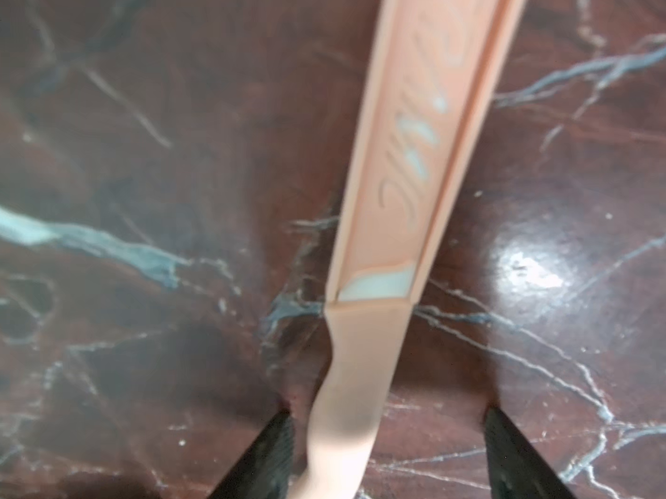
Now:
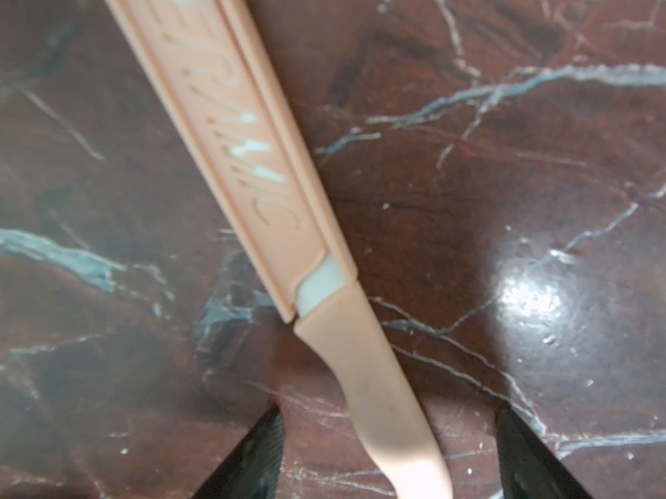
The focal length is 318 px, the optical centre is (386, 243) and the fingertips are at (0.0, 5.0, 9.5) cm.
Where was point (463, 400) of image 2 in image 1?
[532, 392]
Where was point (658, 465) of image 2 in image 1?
out of view
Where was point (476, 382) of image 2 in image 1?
[548, 373]
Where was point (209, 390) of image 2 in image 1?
[272, 384]
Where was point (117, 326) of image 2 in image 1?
[179, 322]
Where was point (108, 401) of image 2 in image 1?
[168, 396]
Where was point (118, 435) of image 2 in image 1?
[176, 427]
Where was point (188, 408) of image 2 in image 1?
[249, 402]
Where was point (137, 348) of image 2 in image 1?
[200, 344]
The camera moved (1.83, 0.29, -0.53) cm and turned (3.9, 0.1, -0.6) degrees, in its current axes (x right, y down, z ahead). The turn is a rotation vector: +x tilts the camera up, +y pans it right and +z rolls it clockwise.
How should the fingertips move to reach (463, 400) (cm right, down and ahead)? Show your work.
Match in image 1: (532, 392)
Lens distortion: small
Without the rotation = (532, 392) rotated by (-3.9, -0.1, 0.6) degrees = (535, 421)
Shift in x = 535 - 463 = 72 px
Pixels from centre = 535 - 386 = 149 px
Depth = (focal length * move right - pixels from centre * move ahead) / shift = (318 * 1.83 - 149 * (-0.53)) / 72 = (581.94 - (-78.97)) / 72 = 660.91 / 72 = 9.2 cm
Right of the camera: about 2.2 cm
Down from the camera: about 4.3 cm
From the fingertips = (right, down, depth) - fingertips = (2.2, 4.3, 9.2) - (0.0, 5.0, 9.5) = (2.2, -0.7, -0.3) cm
If I closed now, would that point be between the fingertips? maybe
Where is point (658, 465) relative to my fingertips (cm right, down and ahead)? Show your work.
Match in image 1: out of view, so can't triangulate
Depth: about 10.3 cm
Right of the camera: about 8.8 cm
Down from the camera: about 6.8 cm
From the fingertips = (right, down, depth) - fingertips = (8.8, 6.8, 10.3) - (0.0, 5.0, 9.5) = (8.8, 1.8, 0.8) cm
If I closed now, would that point be between the fingertips? no
